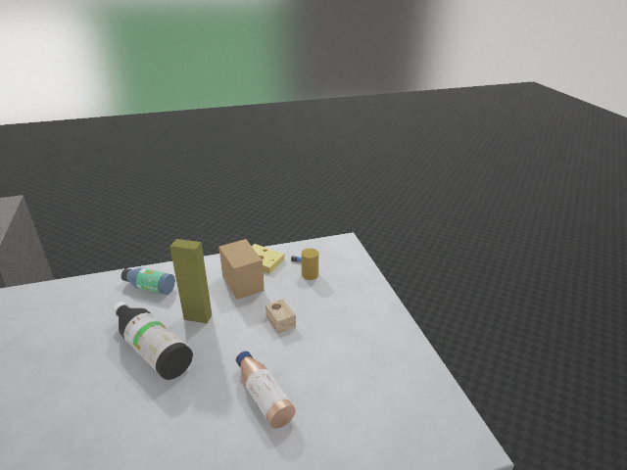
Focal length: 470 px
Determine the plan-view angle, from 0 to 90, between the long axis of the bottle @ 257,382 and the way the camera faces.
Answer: 33°.
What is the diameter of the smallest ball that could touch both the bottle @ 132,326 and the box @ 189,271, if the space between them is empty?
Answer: 2.2 inches.
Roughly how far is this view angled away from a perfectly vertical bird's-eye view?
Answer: 57°.
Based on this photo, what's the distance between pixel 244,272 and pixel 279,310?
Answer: 4.9 inches.
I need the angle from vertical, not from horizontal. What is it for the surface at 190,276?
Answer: 0°.
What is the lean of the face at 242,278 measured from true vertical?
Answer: 0°.
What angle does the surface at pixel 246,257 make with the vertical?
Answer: 90°.
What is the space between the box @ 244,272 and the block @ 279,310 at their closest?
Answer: 3.2 inches.
